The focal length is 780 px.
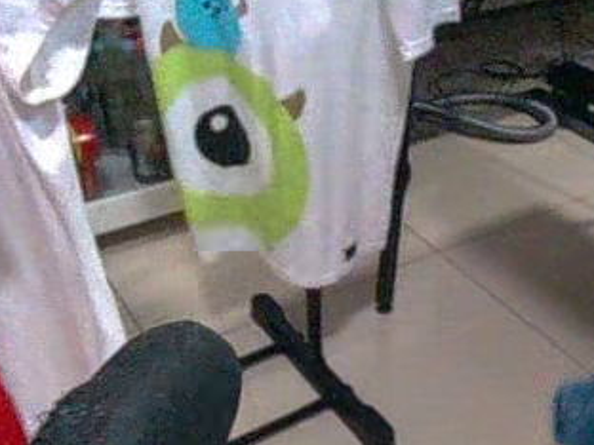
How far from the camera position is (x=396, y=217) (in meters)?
1.125

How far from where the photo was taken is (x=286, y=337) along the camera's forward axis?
3.780 feet

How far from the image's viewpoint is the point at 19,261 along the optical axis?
0.725 metres

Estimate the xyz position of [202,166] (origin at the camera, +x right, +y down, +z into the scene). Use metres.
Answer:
(-0.108, -0.062, 0.948)

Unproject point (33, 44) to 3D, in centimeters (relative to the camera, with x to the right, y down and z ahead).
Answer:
(-18.9, -12.7, 61.5)

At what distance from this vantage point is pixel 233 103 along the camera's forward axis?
0.897 m

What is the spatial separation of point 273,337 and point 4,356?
18.38 inches

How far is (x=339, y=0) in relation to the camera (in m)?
0.830

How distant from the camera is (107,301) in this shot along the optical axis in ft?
2.469

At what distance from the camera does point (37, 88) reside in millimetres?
633

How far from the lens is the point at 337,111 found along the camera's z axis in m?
0.888

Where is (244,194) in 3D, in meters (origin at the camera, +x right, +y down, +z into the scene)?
(-0.061, -0.030, 0.957)

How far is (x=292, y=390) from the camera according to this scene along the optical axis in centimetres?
109.1

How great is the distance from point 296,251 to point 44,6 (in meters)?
0.455

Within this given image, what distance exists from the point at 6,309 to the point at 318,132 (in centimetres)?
37.3
